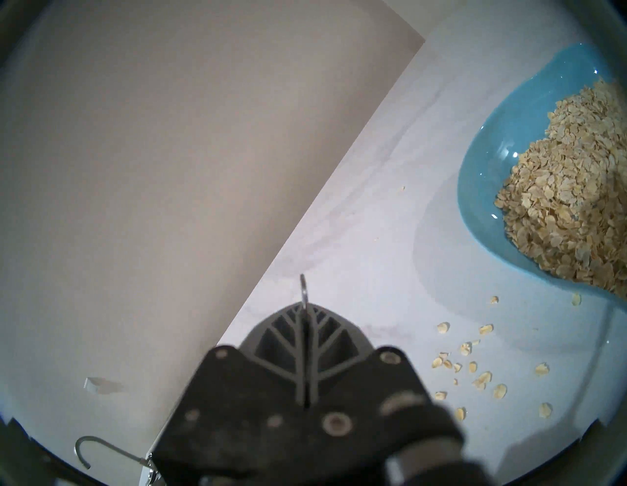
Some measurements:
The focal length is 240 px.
depth to the wavy-rimmed blue bowl at [509, 136]: 7.3 in.
closer to viewer the spot at pixel [343, 452] vs the spot at pixel [271, 26]: The spot at pixel [343, 452].
distance between the wavy-rimmed blue bowl at [509, 136] and the spot at pixel [320, 131]: 30.5 in.
the spot at pixel [411, 78] to the spot at pixel [271, 26] straight line: 21.3 in.
the spot at pixel [411, 78] depth value: 24.8 in.
the spot at pixel [375, 71] camera depth: 34.3 in.
the spot at pixel [382, 18] observed depth: 32.3 in.
